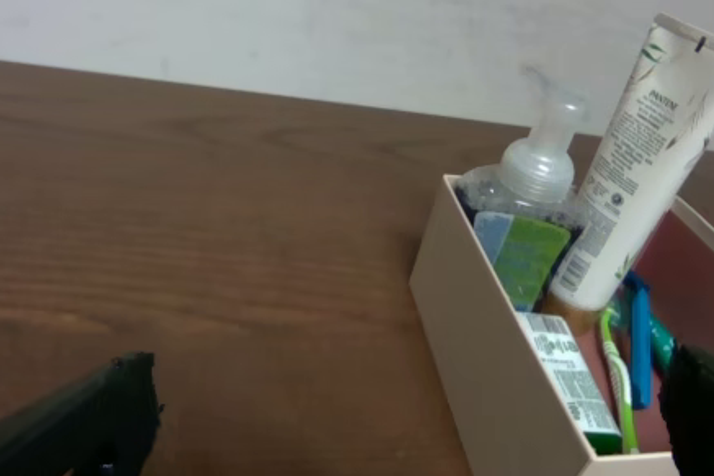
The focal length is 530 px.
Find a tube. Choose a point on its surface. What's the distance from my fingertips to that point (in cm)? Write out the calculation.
Where the fingertips would meet: pixel (392, 375), depth ~ 9.5 cm
Tube: pixel (695, 71), depth ~ 28.5 cm
Ahead = object depth - fingertip depth = 28.5 - 9.5 = 19.0 cm
Right of the fingertips ~ 16.2 cm
Down from the fingertips ~ -9.7 cm
Total distance = sqrt(ahead**2 + right**2 + down**2) = sqrt(19.0**2 + 16.2**2 + (-9.7)**2) = 26.8 cm
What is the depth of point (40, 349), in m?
0.271
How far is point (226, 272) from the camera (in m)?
0.350
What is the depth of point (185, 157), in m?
0.452
